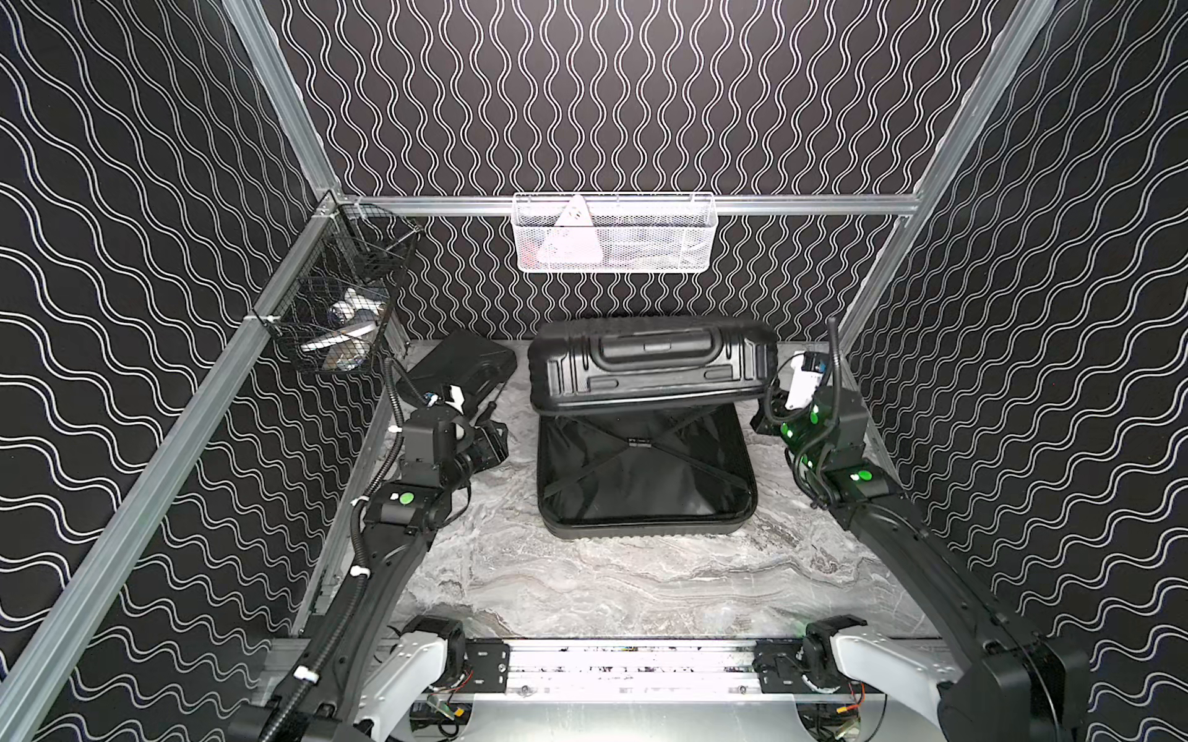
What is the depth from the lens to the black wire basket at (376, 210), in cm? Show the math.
Opposite edges: (329, 192), (422, 229)
True size ≈ 19.0 cm
Size in the image = √((422 - 329)² + (229 - 192)²) = 100 px
Focal length ≈ 460 px
Depth = focal length × true size / size in the image = 460 × 19.0 / 100 = 87.4 cm
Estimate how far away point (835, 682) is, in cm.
69.1
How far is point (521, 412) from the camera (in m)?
1.091
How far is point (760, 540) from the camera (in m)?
0.895
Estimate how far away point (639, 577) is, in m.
0.854
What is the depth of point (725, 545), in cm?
89.2
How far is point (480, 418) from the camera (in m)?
1.059
